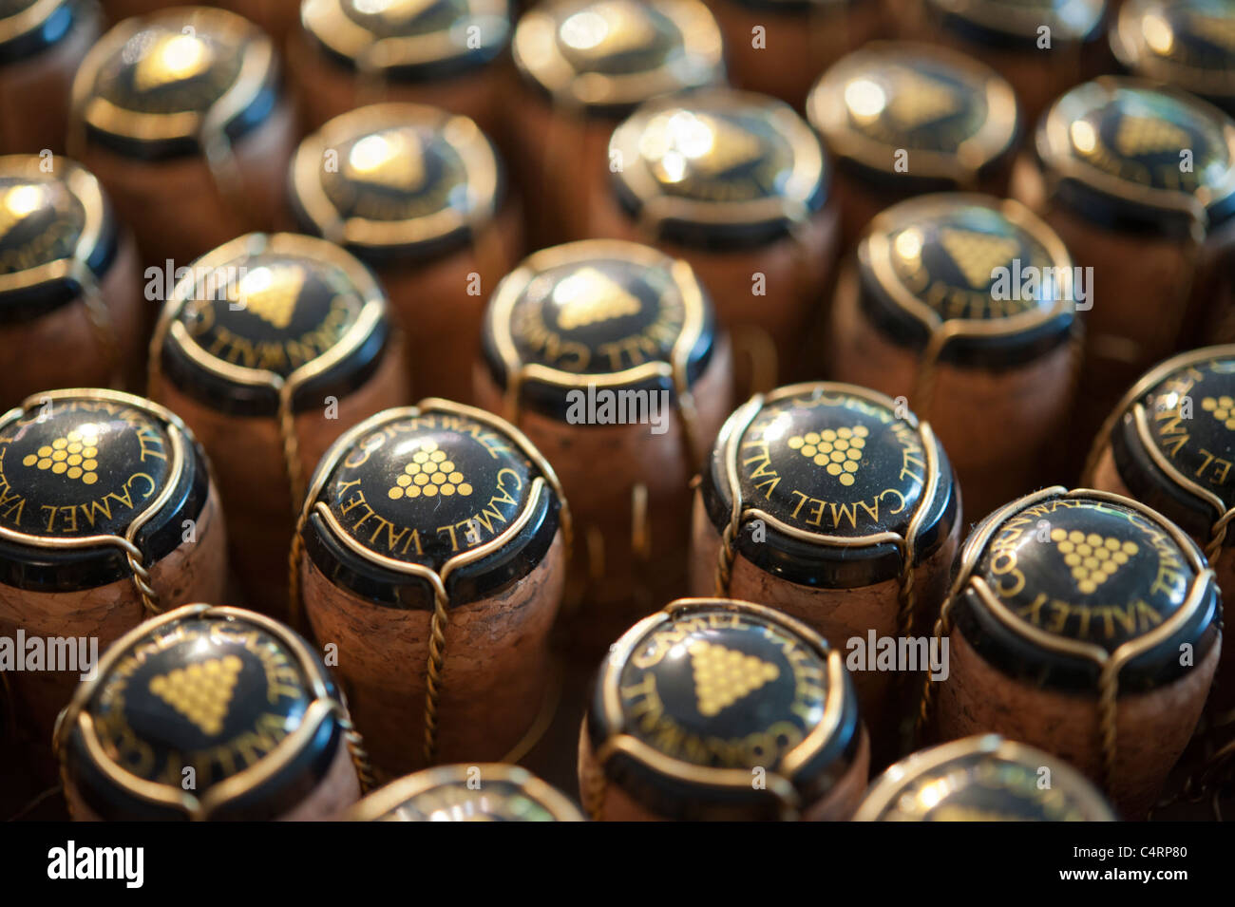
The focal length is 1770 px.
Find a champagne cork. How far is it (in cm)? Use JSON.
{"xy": [610, 410], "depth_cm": 22.7}
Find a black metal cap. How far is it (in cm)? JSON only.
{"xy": [202, 721], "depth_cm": 18.8}
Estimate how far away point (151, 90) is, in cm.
26.6
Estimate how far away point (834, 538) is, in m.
0.205
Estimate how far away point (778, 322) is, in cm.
26.4
